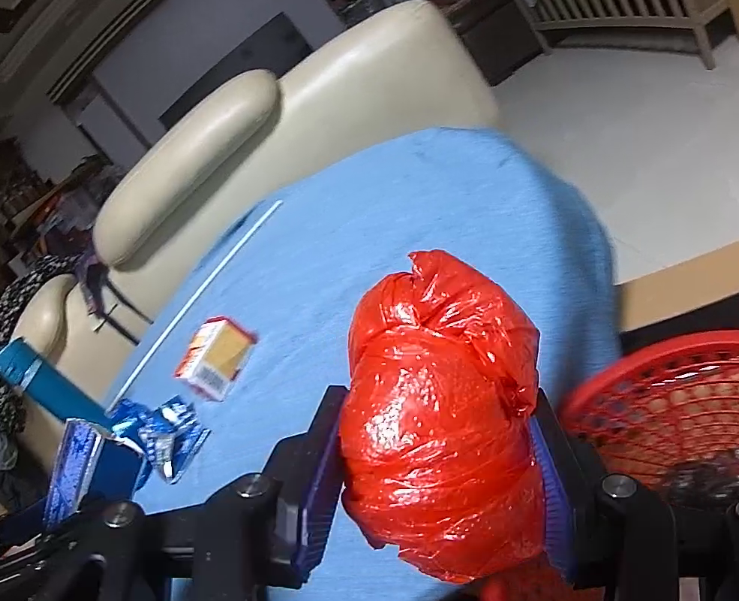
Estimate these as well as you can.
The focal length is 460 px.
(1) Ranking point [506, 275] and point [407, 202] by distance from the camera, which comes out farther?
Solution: Point [407, 202] lies farther out.
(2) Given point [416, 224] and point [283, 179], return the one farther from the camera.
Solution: It would be point [283, 179].
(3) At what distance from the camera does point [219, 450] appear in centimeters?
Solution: Around 40.5 cm.
